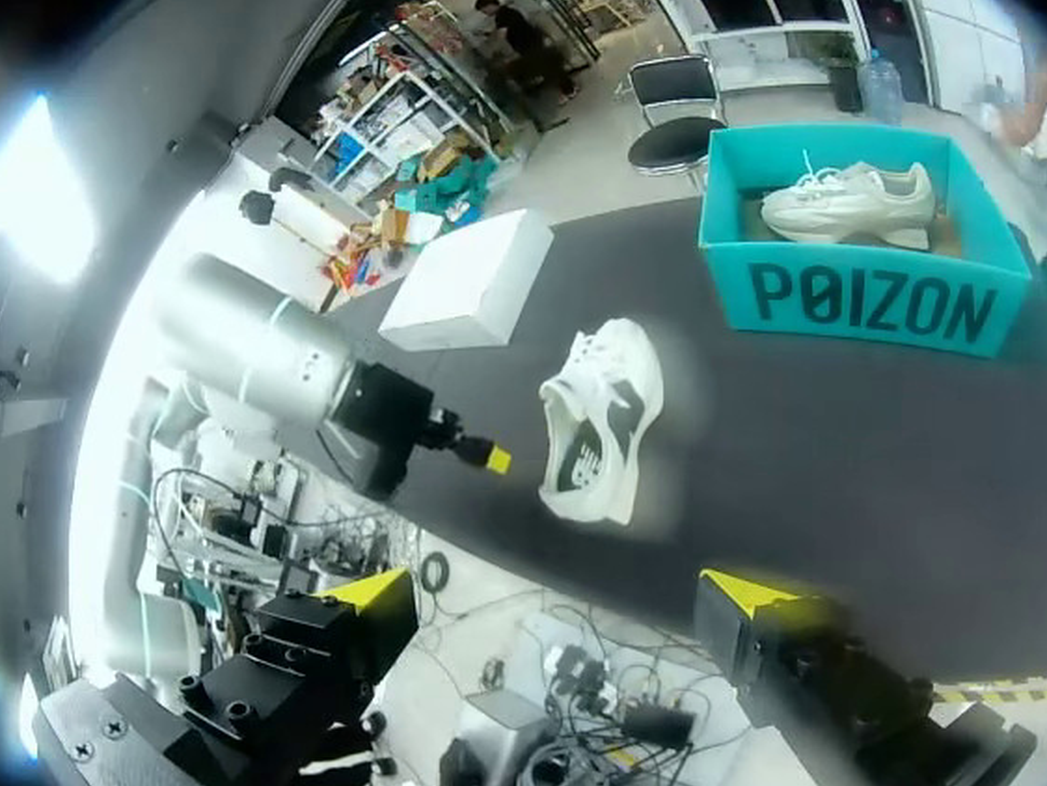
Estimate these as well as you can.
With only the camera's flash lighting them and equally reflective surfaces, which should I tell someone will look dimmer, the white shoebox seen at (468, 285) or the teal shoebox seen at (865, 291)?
the white shoebox
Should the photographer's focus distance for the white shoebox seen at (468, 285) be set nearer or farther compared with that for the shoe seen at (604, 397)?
farther
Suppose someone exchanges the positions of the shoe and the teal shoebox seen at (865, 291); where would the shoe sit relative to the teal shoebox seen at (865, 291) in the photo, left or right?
right
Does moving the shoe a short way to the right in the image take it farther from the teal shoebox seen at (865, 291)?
no
